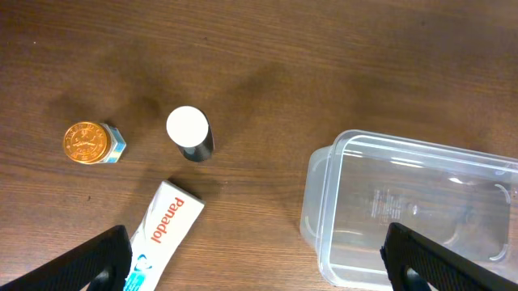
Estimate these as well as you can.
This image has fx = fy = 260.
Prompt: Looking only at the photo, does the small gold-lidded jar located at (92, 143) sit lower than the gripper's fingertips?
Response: No.

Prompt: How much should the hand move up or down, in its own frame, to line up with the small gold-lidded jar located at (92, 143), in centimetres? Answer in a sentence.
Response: The up/down move of the end effector in its own frame that lines it up with the small gold-lidded jar located at (92, 143) is 3.2 cm down.

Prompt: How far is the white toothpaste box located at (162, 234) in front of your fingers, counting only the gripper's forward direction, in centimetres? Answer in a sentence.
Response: Depth-wise, along the approach, the white toothpaste box located at (162, 234) lies in front of the fingers by 12.4 cm.

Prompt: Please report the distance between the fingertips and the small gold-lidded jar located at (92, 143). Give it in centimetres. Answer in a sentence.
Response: The gap from the gripper tips to the small gold-lidded jar located at (92, 143) is around 21.4 cm.

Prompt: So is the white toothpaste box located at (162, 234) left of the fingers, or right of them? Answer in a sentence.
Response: Relative to the gripper, the white toothpaste box located at (162, 234) is on the left.

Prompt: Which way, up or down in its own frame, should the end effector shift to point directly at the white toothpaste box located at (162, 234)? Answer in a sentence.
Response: In the gripper frame, pointing straight at the white toothpaste box located at (162, 234) requires the gripper to move down.

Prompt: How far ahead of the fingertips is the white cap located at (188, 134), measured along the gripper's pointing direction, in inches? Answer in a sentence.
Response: The forward distance from the fingertips along the gripper's axis to the white cap located at (188, 134) is 4.3 in.

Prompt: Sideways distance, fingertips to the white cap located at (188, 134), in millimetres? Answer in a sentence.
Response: Taken left-right from the claw, the white cap located at (188, 134) is located 53 mm left.

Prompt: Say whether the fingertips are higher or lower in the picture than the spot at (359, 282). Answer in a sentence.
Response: The fingertips are higher in the picture.

